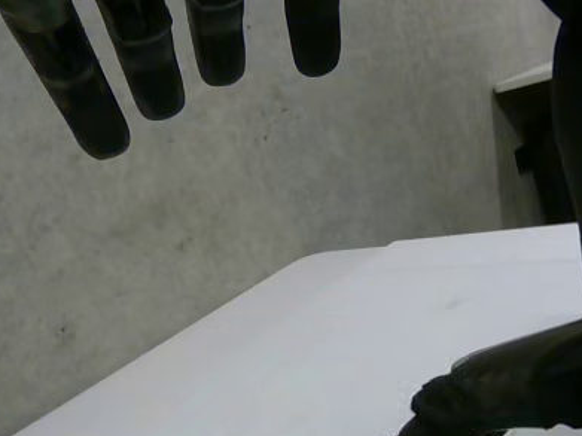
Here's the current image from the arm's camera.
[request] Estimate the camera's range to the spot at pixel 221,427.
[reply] Approx. 48.5 centimetres.
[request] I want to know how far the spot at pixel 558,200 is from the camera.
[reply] Approx. 189.1 centimetres.
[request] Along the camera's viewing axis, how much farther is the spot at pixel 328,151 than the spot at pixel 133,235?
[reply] Approx. 32.7 centimetres.
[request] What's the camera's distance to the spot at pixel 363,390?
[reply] Approx. 47.0 centimetres.
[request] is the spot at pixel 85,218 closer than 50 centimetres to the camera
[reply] Nope.
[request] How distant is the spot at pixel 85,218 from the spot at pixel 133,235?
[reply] Approx. 6.8 centimetres.
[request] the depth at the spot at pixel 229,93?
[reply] Approx. 93.4 centimetres.
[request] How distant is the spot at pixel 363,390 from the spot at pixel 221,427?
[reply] Approx. 12.5 centimetres.
